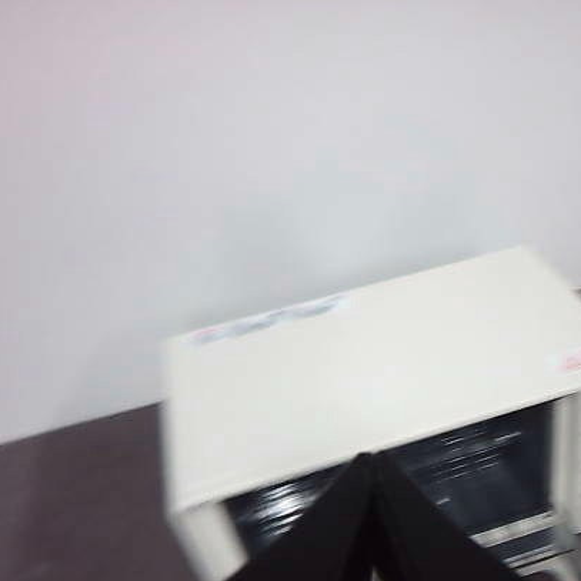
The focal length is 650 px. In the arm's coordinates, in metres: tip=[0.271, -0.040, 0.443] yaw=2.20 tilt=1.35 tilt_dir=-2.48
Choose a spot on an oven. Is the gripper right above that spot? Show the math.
Oven: pixel (404, 364)
Where the gripper would land: below the picture
Error right in the picture ~ -0.001 m
Error up in the picture ~ 0.336 m
Picture right, in the arm's axes = (cos(yaw), sin(yaw)) = (cos(2.20), sin(2.20)) = (-0.589, 0.808)
Picture up, in the arm's axes = (-sin(yaw), cos(yaw)) = (-0.808, -0.589)
Move = error right * picture right + error up * picture up = -0.001 * (-0.589, 0.808) + 0.336 * (-0.808, -0.589) = (-0.271, -0.199) m
Target = tip + move = (0.271, -0.040) + (-0.271, -0.199) = (0.000, -0.239) m
Distance to move = sqrt((-0.271)**2 + (-0.199)**2) = 0.336 m
Lined up (within 0.02 m)? 0.336 >= 0.02, so no
